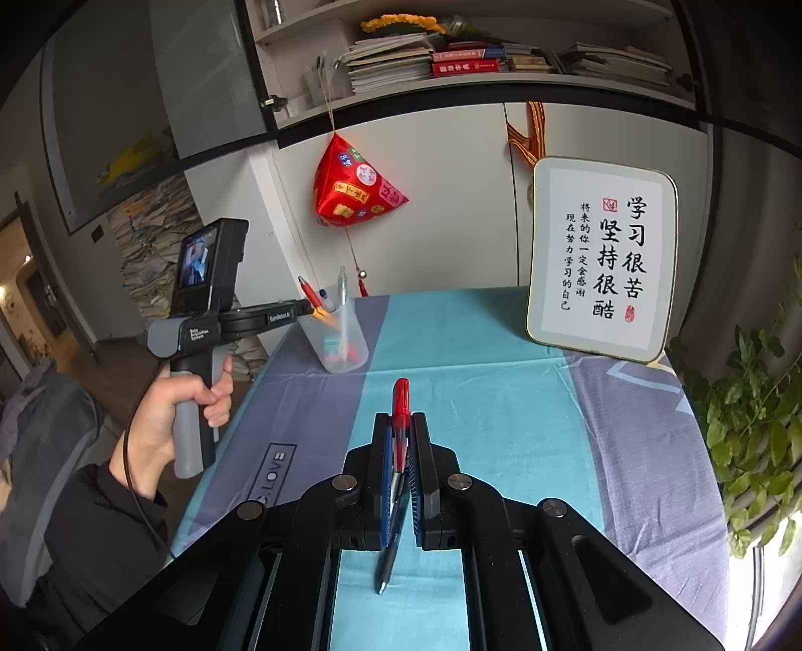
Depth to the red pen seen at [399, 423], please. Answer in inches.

4.7

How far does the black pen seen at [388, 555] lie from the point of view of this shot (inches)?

8.4

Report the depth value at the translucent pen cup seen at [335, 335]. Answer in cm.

37.3

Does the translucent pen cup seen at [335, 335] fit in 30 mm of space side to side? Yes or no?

No

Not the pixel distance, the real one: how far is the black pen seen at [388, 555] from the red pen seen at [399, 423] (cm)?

17.2

